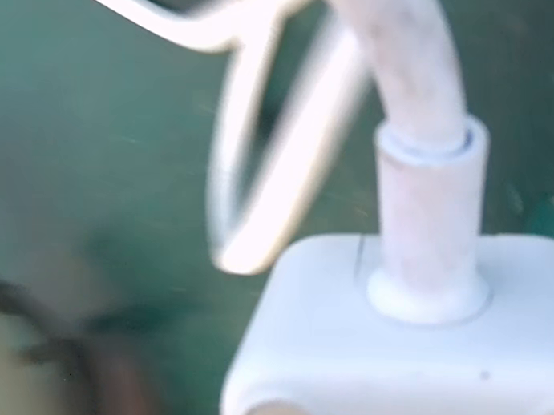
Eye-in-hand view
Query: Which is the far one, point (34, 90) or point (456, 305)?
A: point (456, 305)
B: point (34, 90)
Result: B: point (34, 90)
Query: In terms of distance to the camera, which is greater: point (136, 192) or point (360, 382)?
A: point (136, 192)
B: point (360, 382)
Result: A: point (136, 192)
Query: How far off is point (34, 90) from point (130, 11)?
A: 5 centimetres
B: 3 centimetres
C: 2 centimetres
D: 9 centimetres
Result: A: 5 centimetres
